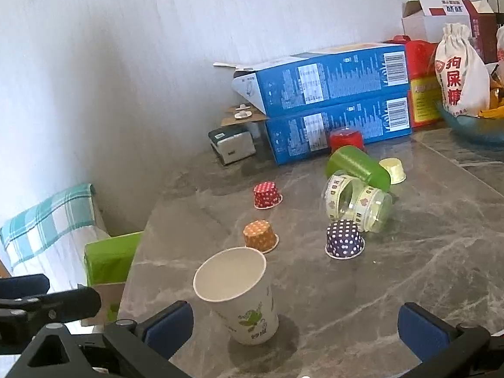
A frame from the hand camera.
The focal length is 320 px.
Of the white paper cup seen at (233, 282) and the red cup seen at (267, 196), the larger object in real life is the white paper cup.
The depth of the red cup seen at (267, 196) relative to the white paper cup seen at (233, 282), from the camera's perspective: farther.
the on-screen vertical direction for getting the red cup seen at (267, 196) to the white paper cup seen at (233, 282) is down
